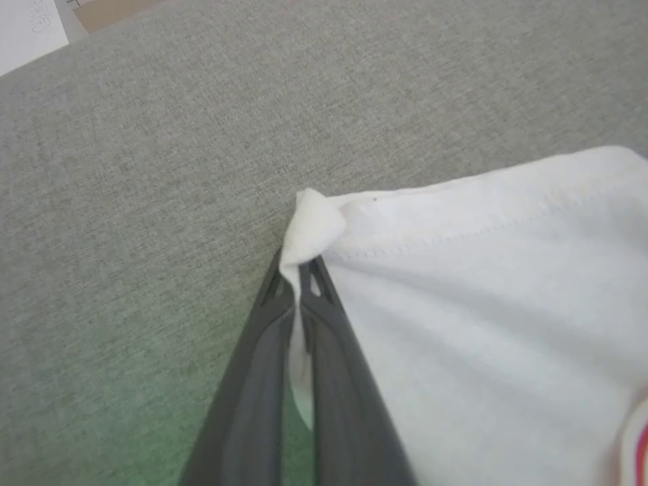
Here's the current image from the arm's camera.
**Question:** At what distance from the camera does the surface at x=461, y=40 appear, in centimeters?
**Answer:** 13.1 centimeters

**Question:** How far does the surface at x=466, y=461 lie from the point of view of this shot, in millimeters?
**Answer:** 91 millimeters

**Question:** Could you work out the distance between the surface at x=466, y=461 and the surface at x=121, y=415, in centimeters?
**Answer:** 9.4 centimeters

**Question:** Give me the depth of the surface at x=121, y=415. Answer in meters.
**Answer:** 0.084 meters

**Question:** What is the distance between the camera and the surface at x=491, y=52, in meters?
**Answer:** 0.130 meters

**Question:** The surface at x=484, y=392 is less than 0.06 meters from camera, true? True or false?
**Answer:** False

